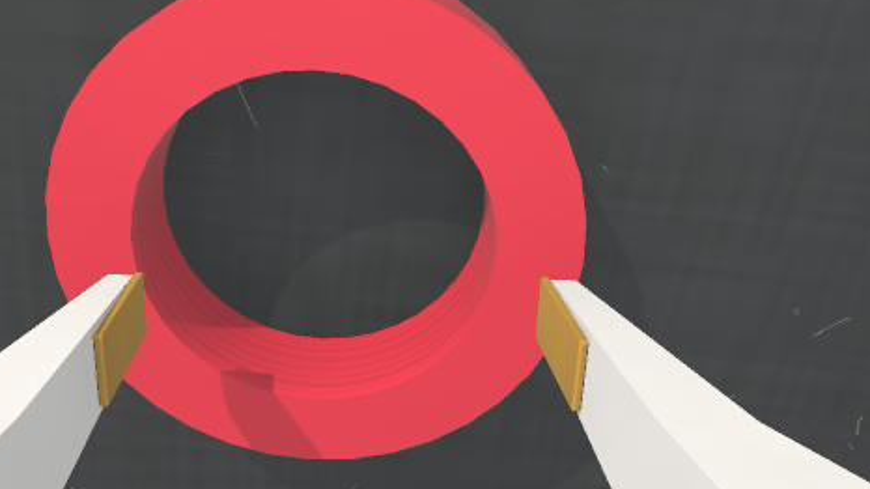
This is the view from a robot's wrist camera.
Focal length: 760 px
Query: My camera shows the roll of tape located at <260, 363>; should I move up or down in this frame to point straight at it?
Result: Down, in the camera frame.
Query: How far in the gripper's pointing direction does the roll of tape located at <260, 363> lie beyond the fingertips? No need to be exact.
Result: Looks like 26 mm.
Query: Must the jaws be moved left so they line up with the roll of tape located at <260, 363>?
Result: Yes
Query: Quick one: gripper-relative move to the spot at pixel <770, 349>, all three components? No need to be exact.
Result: 106 mm right, 29 mm down and 34 mm forward, relative to the hand.
